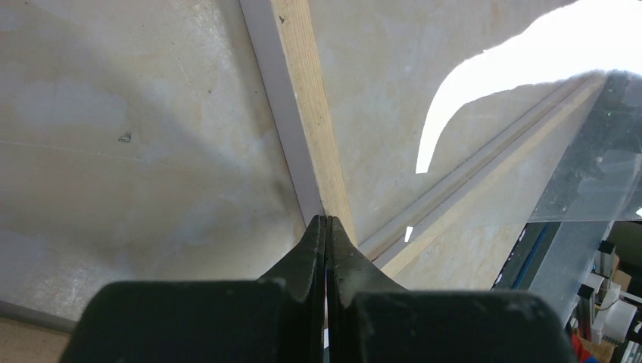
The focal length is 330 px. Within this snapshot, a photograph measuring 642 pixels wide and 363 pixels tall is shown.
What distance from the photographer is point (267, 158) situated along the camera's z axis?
0.14 metres

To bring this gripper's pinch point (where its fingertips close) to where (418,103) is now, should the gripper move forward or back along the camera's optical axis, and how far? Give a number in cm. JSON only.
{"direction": "forward", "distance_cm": 5.5}

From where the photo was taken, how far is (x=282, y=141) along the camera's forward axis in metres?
0.15

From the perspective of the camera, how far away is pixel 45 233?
10.0 centimetres

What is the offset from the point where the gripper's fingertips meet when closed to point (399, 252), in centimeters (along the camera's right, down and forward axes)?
(4.7, 2.7, 6.2)

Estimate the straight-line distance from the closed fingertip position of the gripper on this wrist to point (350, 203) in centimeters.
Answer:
4.1

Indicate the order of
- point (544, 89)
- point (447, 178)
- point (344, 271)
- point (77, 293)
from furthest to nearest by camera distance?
point (544, 89) > point (447, 178) > point (77, 293) > point (344, 271)

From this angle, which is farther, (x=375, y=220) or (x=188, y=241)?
(x=375, y=220)

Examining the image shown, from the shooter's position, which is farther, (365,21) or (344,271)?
(365,21)

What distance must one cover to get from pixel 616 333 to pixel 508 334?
1246mm

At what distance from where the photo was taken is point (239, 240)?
0.15 meters

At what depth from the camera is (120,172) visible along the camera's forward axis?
0.11 metres

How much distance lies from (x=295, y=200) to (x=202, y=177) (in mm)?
48

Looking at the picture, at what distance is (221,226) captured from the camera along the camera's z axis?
139mm

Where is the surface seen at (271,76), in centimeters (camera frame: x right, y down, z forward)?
(-2.1, -4.1, 12.7)

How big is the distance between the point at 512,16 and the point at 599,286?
919 mm

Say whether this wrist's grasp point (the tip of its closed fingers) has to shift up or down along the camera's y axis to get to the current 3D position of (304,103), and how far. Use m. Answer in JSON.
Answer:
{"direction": "up", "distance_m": 0.049}

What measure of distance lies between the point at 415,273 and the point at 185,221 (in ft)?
0.62

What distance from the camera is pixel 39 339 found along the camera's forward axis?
103 mm

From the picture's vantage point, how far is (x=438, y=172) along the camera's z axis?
0.24m

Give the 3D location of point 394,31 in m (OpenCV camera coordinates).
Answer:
(0.036, -0.080, 0.174)

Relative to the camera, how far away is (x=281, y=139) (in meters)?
0.15

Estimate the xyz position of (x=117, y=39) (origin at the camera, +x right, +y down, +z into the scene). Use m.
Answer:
(-0.064, -0.044, 0.100)

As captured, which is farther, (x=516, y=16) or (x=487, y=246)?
(x=487, y=246)

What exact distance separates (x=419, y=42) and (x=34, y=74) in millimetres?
176

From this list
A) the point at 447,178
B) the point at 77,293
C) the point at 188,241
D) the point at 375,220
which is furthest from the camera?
the point at 447,178

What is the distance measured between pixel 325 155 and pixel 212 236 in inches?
2.31
